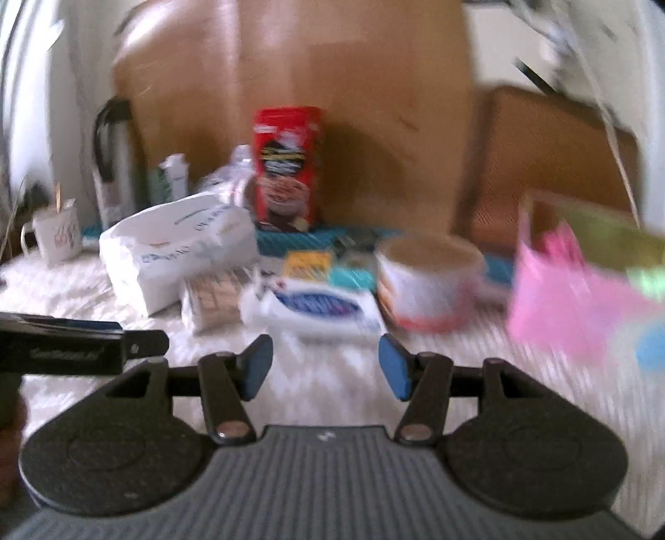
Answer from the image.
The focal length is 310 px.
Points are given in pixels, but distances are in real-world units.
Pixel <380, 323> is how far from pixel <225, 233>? The distance of pixel <225, 233> from pixel <380, 323> is about 0.183 m.
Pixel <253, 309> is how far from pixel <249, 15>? The distance of pixel <249, 15> from pixel <253, 309> is about 0.546 m.
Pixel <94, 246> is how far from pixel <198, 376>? The distance of pixel <198, 376> from pixel <94, 246> is about 0.499 m.
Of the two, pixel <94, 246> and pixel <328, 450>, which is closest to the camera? Between pixel <94, 246> and pixel <328, 450>, the one closer to the camera is pixel <328, 450>.
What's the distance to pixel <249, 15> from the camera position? In camera coordinates, pixel <249, 15> has a depth of 0.422 m.
